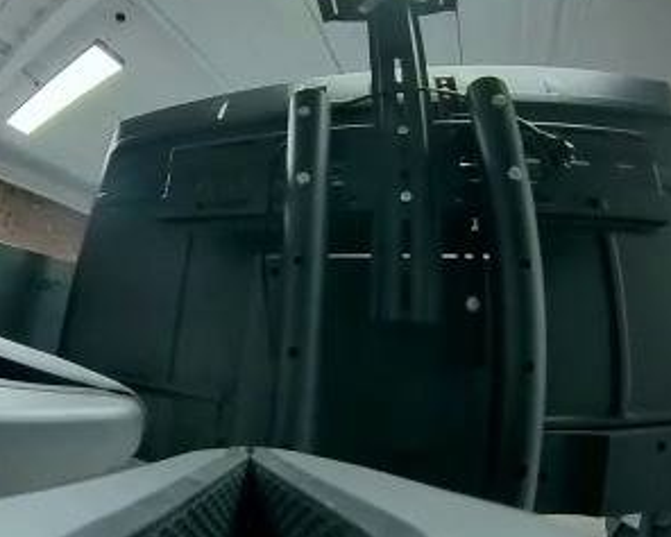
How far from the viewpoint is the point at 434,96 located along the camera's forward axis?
1.633ft

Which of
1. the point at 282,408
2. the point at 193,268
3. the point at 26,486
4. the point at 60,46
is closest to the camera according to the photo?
the point at 26,486

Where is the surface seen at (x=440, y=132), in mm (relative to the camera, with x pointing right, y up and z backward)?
(130, 163, -406)

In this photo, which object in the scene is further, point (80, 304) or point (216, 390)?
point (80, 304)

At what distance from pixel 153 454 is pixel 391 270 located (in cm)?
39.4

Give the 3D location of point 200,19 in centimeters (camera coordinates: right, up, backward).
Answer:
(-64.5, 134.2, -149.7)

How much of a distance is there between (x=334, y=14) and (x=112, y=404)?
2.431ft

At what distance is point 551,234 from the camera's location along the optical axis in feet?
1.26

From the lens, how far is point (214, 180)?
0.43 meters

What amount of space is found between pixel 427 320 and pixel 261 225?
0.23 meters

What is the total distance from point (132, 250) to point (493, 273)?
0.54 metres

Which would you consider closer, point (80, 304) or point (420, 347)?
point (420, 347)

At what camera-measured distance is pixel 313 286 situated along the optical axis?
1.096ft

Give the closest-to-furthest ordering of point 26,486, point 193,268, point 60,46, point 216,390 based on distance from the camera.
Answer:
point 26,486 < point 216,390 < point 193,268 < point 60,46

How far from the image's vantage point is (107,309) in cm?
50.2

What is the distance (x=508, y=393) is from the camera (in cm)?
28.8

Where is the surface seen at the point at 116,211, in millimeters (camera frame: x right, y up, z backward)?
(-408, 114, -555)

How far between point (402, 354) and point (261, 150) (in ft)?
1.01

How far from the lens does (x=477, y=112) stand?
1.209 feet

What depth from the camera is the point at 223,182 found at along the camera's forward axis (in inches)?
16.95

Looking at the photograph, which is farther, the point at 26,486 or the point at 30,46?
the point at 30,46

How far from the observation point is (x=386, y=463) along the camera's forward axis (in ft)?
1.14

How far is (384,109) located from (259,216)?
207mm
